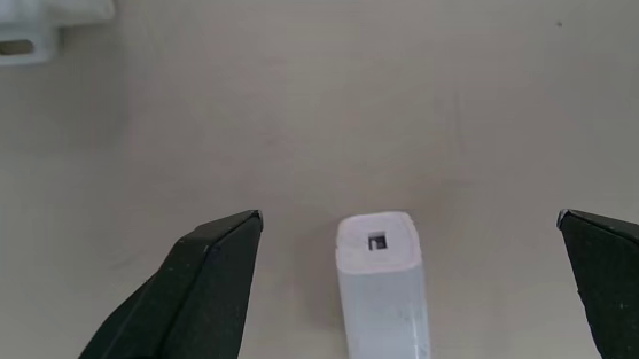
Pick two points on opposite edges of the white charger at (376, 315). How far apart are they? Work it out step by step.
True size ≈ 2.3 cm
Opposite edges: (343, 319), (427, 310)
Apparent size = √((427 − 343)² + (319 − 310)²) = 84 px
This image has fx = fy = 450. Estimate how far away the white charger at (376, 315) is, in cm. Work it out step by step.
Distance = focal length × true size / apparent size = 450 × 2.3 / 84 = 12.3 cm
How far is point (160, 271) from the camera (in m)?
0.069
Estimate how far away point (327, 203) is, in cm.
13.7
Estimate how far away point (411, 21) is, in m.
0.127
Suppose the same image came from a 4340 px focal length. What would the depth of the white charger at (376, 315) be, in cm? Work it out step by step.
Distance = focal length × true size / apparent size = 4340 × 2.3 / 84 = 118.8 cm
